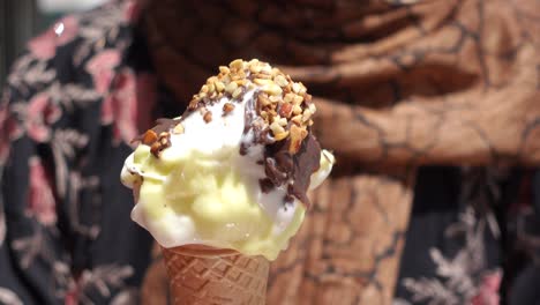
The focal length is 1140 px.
What's the camera depth reading for the vanilla ice cream scoop at pixel (230,164)? A rough figure will do.
=> 480 mm.
What's the camera depth reading for the point at (217,131)? A rough figure will do.
=> 482 mm.
What's the camera depth reading for the point at (302,120)? A rough figure will do.
=> 487 mm.
What's the camera depth reading for the point at (304,166)? A rough figure will do.
=> 486 mm.
What's the camera depth reading for the point at (291,104)? A rough figure will do.
=> 486 mm.
